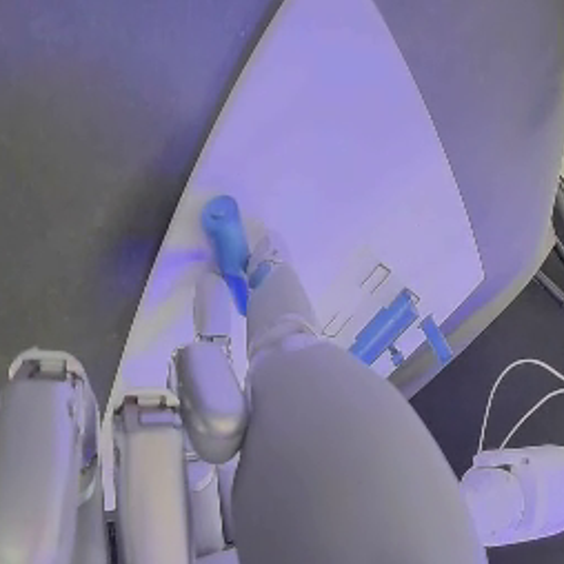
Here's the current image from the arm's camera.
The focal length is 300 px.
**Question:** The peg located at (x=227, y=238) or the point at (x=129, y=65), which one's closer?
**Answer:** the point at (x=129, y=65)

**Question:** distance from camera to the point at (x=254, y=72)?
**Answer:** 9.2 centimeters

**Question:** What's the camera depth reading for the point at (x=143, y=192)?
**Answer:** 10.0 centimeters

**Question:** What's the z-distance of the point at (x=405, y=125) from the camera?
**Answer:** 13.6 centimeters

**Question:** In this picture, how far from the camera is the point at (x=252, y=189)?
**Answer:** 11.8 centimeters

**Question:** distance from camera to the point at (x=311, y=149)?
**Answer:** 12.1 centimeters

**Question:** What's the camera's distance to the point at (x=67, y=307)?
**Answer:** 10.7 centimeters

